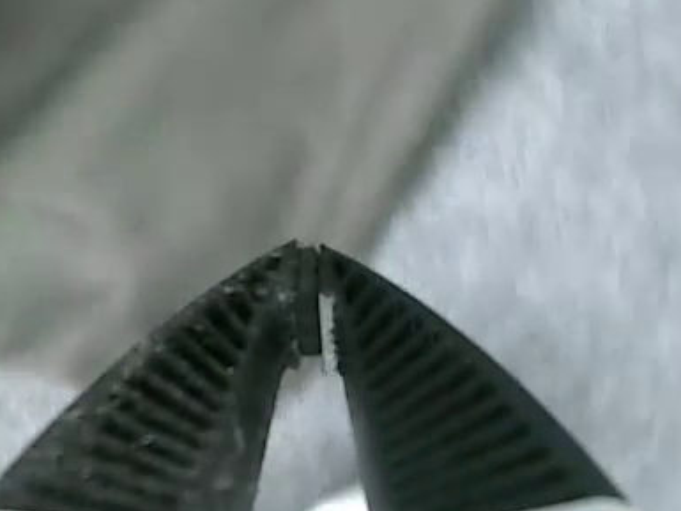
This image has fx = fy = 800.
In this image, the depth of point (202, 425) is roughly 10 centimetres.
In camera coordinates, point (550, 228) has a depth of 21 centimetres.
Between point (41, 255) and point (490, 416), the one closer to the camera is point (490, 416).
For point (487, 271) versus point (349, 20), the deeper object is point (487, 271).
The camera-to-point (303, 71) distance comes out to 19 centimetres.
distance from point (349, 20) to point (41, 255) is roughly 10 centimetres
